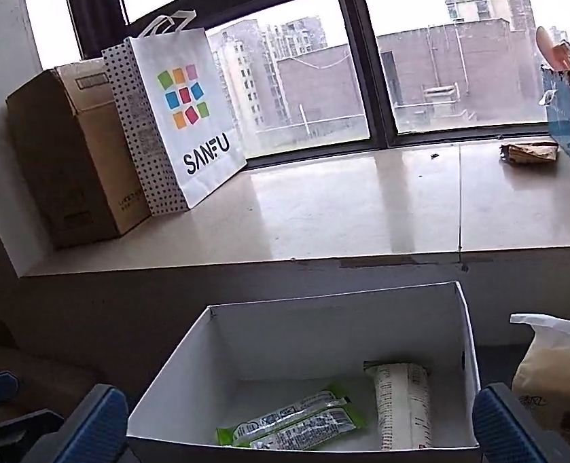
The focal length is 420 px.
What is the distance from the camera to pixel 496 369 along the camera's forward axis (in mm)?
415

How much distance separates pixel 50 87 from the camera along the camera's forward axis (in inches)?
28.66

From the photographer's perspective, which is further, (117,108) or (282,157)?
(282,157)

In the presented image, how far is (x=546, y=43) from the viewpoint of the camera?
0.661m

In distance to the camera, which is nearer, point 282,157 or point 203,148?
point 203,148

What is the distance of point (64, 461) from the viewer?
7.1 cm

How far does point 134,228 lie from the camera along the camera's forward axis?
0.878 meters

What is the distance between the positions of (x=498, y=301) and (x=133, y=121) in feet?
2.517

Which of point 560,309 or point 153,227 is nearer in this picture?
point 560,309

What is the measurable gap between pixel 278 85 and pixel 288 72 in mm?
44

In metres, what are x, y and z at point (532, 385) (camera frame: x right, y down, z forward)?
(0.212, 0.128, 0.294)

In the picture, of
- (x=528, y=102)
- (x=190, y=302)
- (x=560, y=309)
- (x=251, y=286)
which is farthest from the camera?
(x=528, y=102)

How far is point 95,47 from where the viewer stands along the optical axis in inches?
42.58

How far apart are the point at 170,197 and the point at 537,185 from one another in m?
0.711

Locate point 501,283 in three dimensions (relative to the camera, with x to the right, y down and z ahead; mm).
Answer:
(240, 54, 419)

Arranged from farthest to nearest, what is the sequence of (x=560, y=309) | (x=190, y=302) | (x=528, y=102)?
(x=528, y=102)
(x=190, y=302)
(x=560, y=309)

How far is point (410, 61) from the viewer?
0.885 m

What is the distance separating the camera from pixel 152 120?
2.701 feet

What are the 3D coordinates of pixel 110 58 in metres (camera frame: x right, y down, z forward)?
(-0.367, -0.373, 0.778)

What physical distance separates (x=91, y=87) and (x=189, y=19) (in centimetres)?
26.0

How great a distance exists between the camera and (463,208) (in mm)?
530

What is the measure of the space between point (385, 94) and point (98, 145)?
2.119 ft

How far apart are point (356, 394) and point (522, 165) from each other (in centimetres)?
48.5
